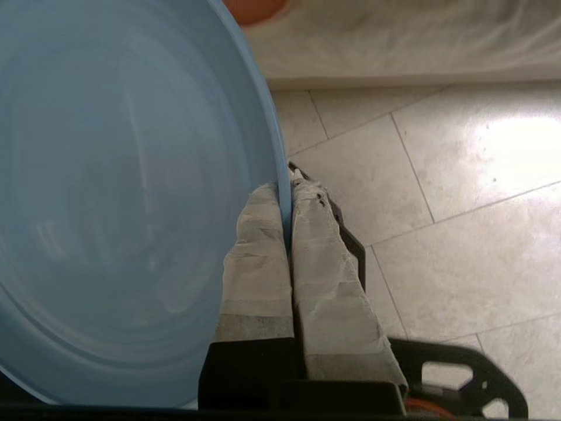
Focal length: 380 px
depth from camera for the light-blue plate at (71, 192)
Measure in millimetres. 184 mm
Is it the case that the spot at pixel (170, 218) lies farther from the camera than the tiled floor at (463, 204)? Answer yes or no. no
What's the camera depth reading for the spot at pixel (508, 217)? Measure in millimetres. 1020 mm
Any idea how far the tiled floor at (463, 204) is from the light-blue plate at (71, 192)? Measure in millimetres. 1042 mm
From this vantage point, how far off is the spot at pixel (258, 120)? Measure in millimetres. 144 mm
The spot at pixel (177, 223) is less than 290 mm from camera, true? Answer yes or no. yes
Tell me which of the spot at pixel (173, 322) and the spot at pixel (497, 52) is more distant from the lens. the spot at pixel (497, 52)
